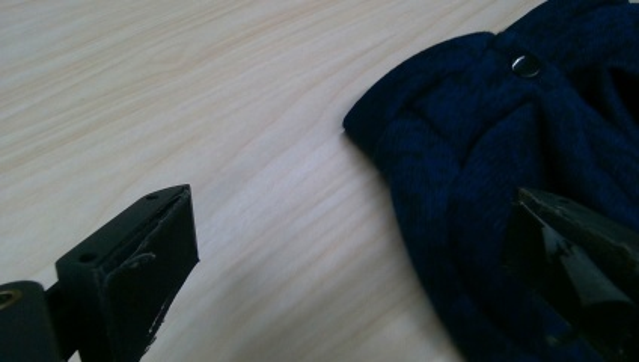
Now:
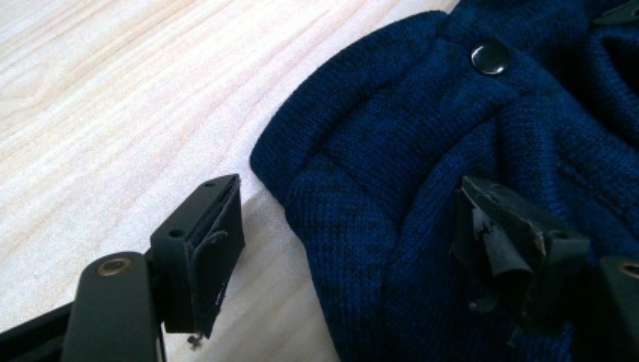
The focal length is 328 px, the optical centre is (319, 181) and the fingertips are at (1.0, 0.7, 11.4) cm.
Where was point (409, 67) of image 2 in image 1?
[469, 63]
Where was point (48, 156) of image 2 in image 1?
[185, 104]
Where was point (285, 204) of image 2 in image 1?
[376, 144]
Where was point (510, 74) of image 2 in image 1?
[539, 78]
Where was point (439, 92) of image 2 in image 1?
[490, 81]
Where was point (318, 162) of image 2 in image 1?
[407, 114]
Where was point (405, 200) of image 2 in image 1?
[466, 147]
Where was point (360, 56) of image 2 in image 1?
[437, 53]
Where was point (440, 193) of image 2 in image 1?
[492, 150]
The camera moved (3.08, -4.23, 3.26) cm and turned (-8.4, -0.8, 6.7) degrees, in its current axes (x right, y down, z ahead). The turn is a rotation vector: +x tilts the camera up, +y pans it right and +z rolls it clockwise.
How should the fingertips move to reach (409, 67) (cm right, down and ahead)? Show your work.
In image 1: (469, 63)
Lens distortion: small
With the camera's turn undone = (469, 63) rotated by (8.4, 0.8, -6.7) degrees = (467, -15)
Disparity in y = -15 - 67 = -82 px
Pixels from centre = -15 - 181 = -196 px
Depth = (focal length × move down - pixels from centre × move ahead) / disparity = (328 × (-4.23) - (-196) × 3.26) / (-82) = (-1387.44 - (-638.96)) / (-82) = -748.48 / (-82) = 9.1 cm
Right of the camera = (x - centre x) × depth / focal length = (409 - 319) × 9.1 / 328 = 2.5 cm
Down from the camera = (y - centre y) × depth / focal length = (67 - 181) × 9.1 / 328 = -3.2 cm
From the fingertips = (right, down, depth) - fingertips = (2.5, -3.2, 9.1) - (1.0, 0.7, 11.4) = (1.5, -3.9, -2.3) cm
Between the fingers? no
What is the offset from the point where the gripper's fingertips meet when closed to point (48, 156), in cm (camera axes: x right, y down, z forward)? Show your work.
In image 1: (185, 104)
Lens distortion: small
With the camera's turn undone = (185, 104) rotated by (8.4, 0.8, -6.7) degrees = (173, 69)
Disparity in x = 173 - 48 = 125 px
Pixels from centre = 173 - 319 = -146 px
Depth = (focal length × move right - pixels from centre × move ahead) / disparity = (328 × 3.08 - (-146) × 3.26) / 125 = (1010.24 - (-475.96)) / 125 = 1486.2 / 125 = 11.9 cm
Right of the camera = (x - centre x) × depth / focal length = (48 - 319) × 11.9 / 328 = -9.8 cm
Down from the camera = (y - centre y) × depth / focal length = (156 - 181) × 11.9 / 328 = -0.9 cm
From the fingertips = (right, down, depth) - fingertips = (-9.8, -0.9, 11.9) - (1.0, 0.7, 11.4) = (-10.8, -1.6, 0.5) cm
Between the fingers? no
